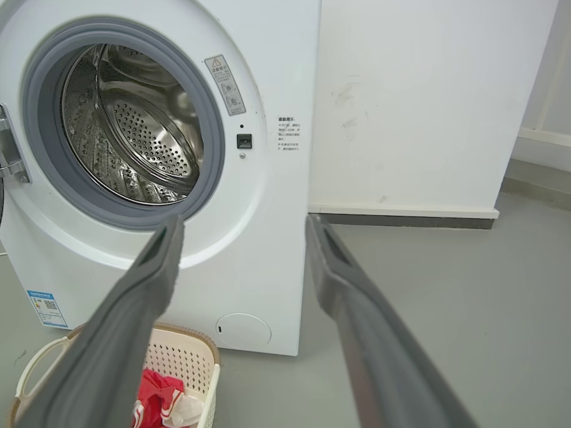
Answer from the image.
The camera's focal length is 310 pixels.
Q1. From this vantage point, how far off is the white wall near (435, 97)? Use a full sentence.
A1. From the viewpoint of this photo, the white wall near (435, 97) is 98.4 centimeters away.

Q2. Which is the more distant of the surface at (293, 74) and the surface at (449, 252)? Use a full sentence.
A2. Given the surface at (293, 74) and the surface at (449, 252), the farther one from the lens is the surface at (449, 252).

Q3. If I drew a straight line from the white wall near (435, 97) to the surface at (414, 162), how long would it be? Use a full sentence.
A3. The vector from the white wall near (435, 97) to the surface at (414, 162) has a length of 20.5 centimeters.

